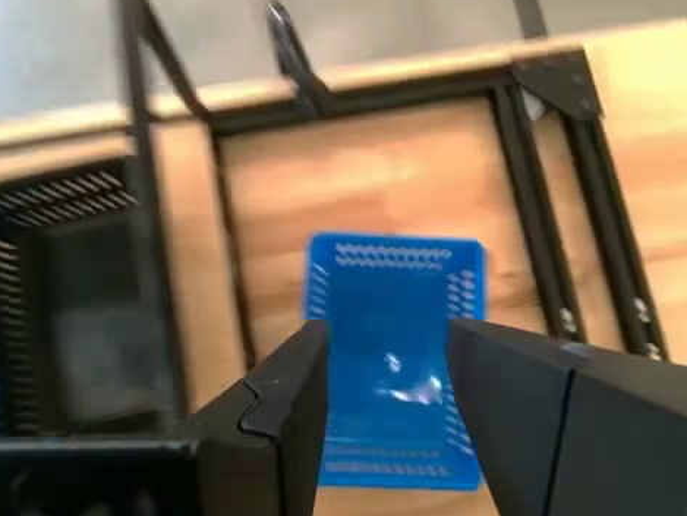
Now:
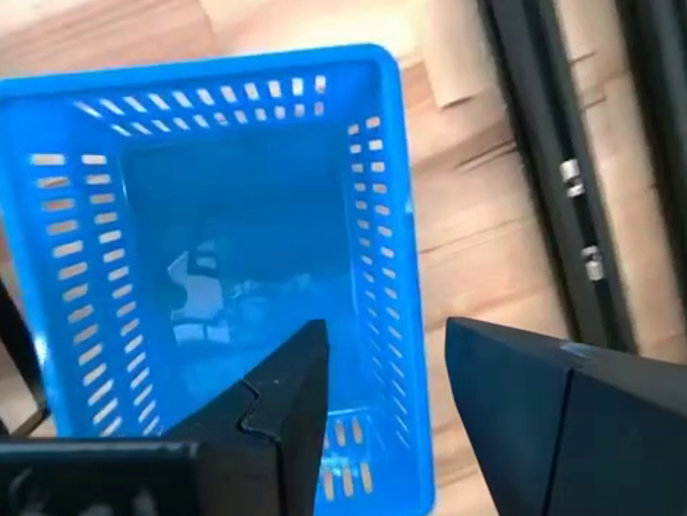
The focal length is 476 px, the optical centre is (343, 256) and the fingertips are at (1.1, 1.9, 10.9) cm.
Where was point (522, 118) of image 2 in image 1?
[542, 285]
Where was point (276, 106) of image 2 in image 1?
[423, 261]
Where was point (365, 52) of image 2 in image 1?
[469, 241]
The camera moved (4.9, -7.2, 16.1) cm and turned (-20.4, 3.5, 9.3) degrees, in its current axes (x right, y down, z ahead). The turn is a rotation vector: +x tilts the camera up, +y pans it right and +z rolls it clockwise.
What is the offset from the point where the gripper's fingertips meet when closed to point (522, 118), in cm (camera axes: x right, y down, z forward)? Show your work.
Match in image 1: (542, 285)
Lens distortion: small, but there's too little parallax to triangulate reliably
Depth by eye ~ 19.2 cm
Right of the camera = (x - centre x) * depth / focal length = (522 - 343) * 19.2 / 476 = 7.2 cm
Down from the camera = (y - centre y) * depth / focal length = (118 - 256) * 19.2 / 476 = -5.6 cm
From the fingertips = (right, down, depth) - fingertips = (7.2, -5.6, 19.2) - (1.1, 1.9, 10.9) = (6.1, -7.5, 8.3) cm
If I closed now, would that point be between the fingertips? no
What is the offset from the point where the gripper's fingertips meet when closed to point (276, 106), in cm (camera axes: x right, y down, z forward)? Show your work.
Match in image 1: (423, 261)
Lens distortion: small
Corrected for the turn = (423, 261) rotated by (20.4, -3.5, -9.3) degrees = (383, 74)
Parallax in x = 383 - 276 = 107 px
Pixels from centre = 383 - 343 = 40 px
Depth = (focal length * move right - pixels from centre * move ahead) / parallax = (476 * 4.9 - 40 * 16.1) / 107 = (2332.4 - 644) / 107 = 1688.4 / 107 = 15.8 cm
Right of the camera = (x - centre x) * depth / focal length = (276 - 343) * 15.8 / 476 = -2.2 cm
Down from the camera = (y - centre y) * depth / focal length = (106 - 256) * 15.8 / 476 = -5.0 cm
From the fingertips = (right, down, depth) - fingertips = (-2.2, -5.0, 15.8) - (1.1, 1.9, 10.9) = (-3.3, -6.9, 4.9) cm
If I closed now, would that point be between the fingertips? no
